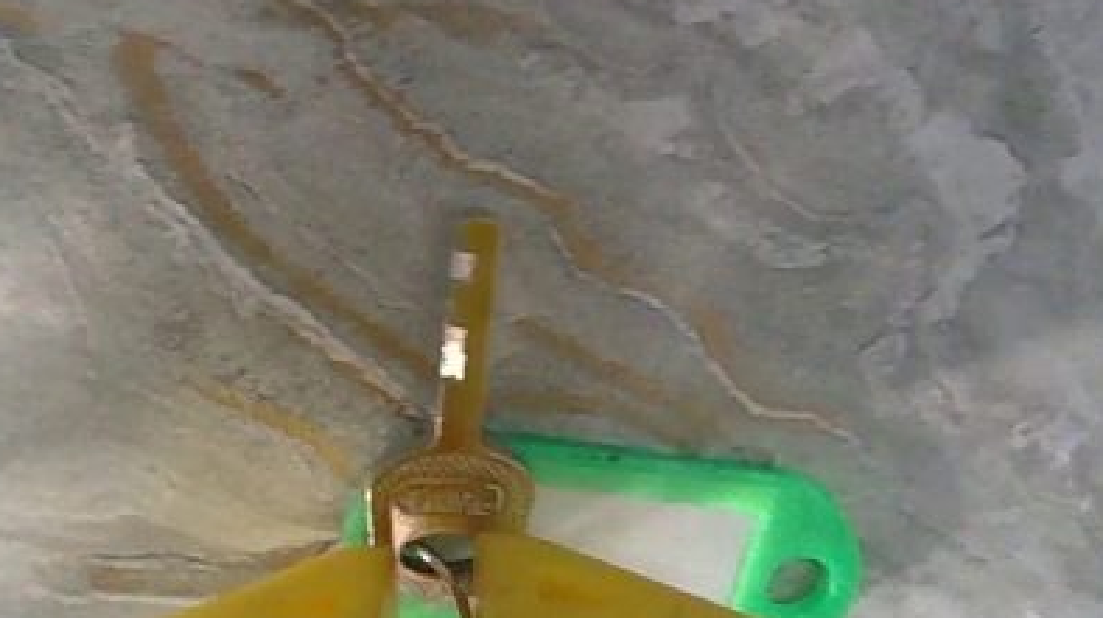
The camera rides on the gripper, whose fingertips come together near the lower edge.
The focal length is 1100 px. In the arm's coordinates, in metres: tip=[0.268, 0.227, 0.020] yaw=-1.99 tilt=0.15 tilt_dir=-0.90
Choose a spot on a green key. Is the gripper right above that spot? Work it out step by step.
Green key: at (454, 487)
Spot straight below the gripper: (434, 558)
Error right in the picture ≈ 0.002 m
Error up in the picture ≈ 0.008 m
Picture right, in the arm's axes = (cos(yaw), sin(yaw)) = (cos(-1.99), sin(-1.99)) = (-0.407, -0.913)
Picture up, in the arm's axes = (-sin(yaw), cos(yaw)) = (0.913, -0.407)
Move = error right * picture right + error up * picture up = 0.002 * (-0.407, -0.913) + 0.008 * (0.913, -0.407) = (0.006, -0.005) m
Target = tip + move = (0.268, 0.227) + (0.006, -0.005) = (0.274, 0.222) m
Length of the move = sqrt(0.006^2 + (-0.005)^2) = 0.008 m
Lined up (within 0.02 m)? 0.008 < 0.02, so yes
